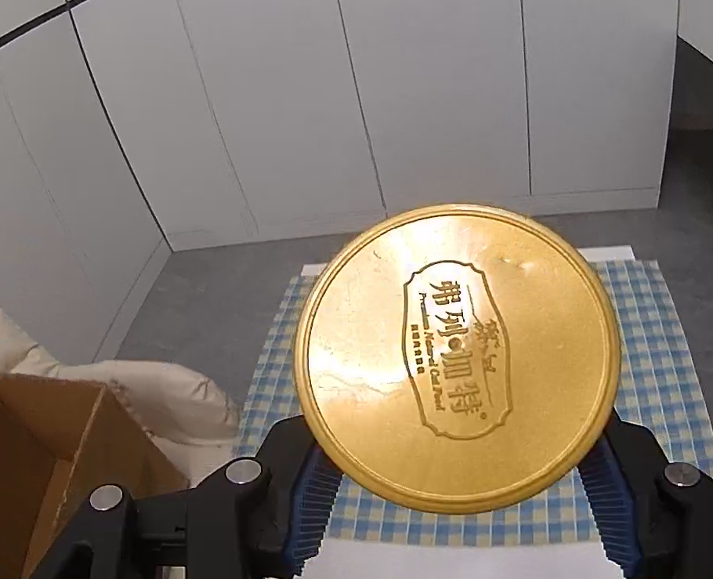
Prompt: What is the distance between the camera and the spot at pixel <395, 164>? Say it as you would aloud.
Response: One hundred forty-one centimetres.

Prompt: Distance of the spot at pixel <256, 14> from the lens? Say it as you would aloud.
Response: One hundred fourteen centimetres.

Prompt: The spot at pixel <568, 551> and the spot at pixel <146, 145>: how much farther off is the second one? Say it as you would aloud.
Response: One hundred ten centimetres.

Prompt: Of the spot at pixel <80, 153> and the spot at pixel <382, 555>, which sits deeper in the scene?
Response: The spot at pixel <80, 153>.

